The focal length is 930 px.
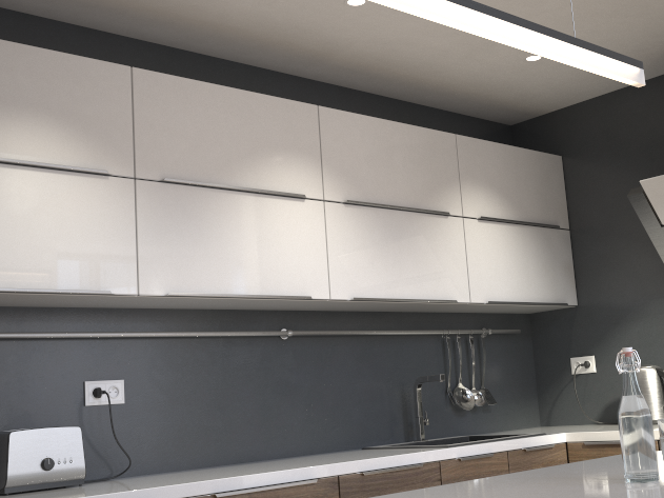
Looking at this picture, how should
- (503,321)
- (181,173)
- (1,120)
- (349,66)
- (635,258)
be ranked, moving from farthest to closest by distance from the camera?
(503,321) > (635,258) > (349,66) > (181,173) > (1,120)

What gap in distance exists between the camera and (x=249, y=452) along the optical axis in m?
3.69

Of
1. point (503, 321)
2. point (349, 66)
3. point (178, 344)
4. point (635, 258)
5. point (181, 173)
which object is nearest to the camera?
point (181, 173)

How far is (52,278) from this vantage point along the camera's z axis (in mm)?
2963

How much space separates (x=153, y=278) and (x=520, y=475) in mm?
1512

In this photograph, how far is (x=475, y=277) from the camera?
167 inches

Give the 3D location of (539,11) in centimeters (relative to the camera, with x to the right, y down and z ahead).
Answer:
(81, -93, 360)

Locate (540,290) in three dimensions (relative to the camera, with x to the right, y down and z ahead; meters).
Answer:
(1.03, 0.20, 4.54)

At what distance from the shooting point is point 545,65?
13.8 feet

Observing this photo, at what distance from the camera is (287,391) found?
3856 millimetres

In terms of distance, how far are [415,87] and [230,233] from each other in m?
1.44

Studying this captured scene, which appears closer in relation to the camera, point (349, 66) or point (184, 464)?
point (184, 464)

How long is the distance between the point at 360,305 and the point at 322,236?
16.4 inches

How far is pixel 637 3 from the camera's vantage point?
3569 mm

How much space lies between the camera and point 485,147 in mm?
4444

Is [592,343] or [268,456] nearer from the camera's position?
[268,456]

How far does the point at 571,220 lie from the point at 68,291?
2.76 metres

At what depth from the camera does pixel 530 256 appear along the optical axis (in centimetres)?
453

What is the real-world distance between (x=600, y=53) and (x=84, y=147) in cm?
175

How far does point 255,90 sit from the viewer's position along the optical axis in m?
4.01

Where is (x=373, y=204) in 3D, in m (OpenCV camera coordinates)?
(0.17, -0.18, 3.88)

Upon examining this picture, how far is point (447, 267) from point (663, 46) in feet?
4.50

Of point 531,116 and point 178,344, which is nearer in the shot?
point 178,344
